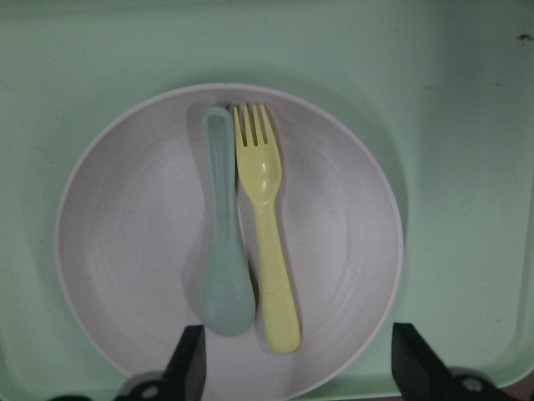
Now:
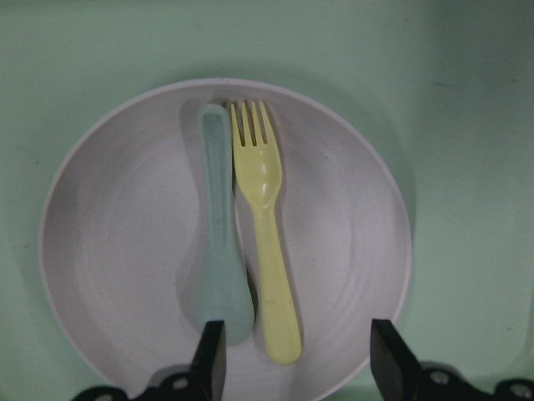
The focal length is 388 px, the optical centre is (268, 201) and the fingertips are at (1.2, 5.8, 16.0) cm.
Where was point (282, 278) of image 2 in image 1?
[282, 271]
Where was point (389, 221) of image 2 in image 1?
[381, 216]
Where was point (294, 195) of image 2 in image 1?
[292, 192]
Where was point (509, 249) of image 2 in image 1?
[498, 244]
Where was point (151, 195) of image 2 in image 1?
[159, 193]
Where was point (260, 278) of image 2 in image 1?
[261, 271]
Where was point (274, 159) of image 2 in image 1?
[273, 158]
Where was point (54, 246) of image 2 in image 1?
[69, 241]
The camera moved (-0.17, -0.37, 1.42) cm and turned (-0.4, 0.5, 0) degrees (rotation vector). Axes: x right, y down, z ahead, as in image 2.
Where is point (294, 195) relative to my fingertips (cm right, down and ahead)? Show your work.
Same point in image 1: (292, 192)
Lens distortion: small
Corrected for the turn = (292, 192) rotated by (0.4, -0.5, 0) degrees = (289, 189)
Shift in y = 189 - 195 = -6 px, too small to triangulate
Estimated depth ~ 22.4 cm
Right of the camera = (x - centre x) * depth / focal length = (294 - 268) * 22.4 / 388 = 1.5 cm
Down from the camera = (y - centre y) * depth / focal length = (195 - 201) * 22.4 / 388 = -0.3 cm
Offset = (right, down, depth) - fingertips = (1.5, -0.3, 22.4) - (1.2, 5.8, 16.0) = (0.3, -6.1, 6.4) cm
Between the fingers? no
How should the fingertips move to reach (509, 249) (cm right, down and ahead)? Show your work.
Same point in image 1: (498, 244)
Lens distortion: small
Corrected for the turn = (498, 244) rotated by (0.4, -0.5, 0) degrees = (493, 241)
Shift in x = 493 - 509 = -16 px
Pixels from centre = 493 - 268 = 225 px
Depth = (focal length * move right - pixels from centre * move ahead) / shift = (388 * (-0.17) - 225 * 1.42) / (-16) = (-65.96 - 319.5) / (-16) = -385.46 / (-16) = 24.1 cm
Right of the camera = (x - centre x) * depth / focal length = (509 - 268) * 24.1 / 388 = 15.0 cm
Down from the camera = (y - centre y) * depth / focal length = (249 - 201) * 24.1 / 388 = 3.0 cm
Offset = (right, down, depth) - fingertips = (15.0, 3.0, 24.1) - (1.2, 5.8, 16.0) = (13.8, -2.8, 8.1) cm
Between the fingers? no
